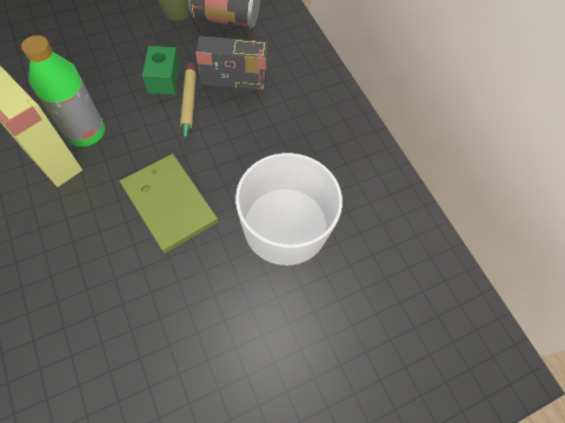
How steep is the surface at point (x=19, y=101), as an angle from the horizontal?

0°.

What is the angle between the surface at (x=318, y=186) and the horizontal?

85°.

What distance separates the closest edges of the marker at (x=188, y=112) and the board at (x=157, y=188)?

3 centimetres.

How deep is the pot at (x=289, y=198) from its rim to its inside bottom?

8 centimetres.

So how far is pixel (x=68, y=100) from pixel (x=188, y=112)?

17 centimetres.

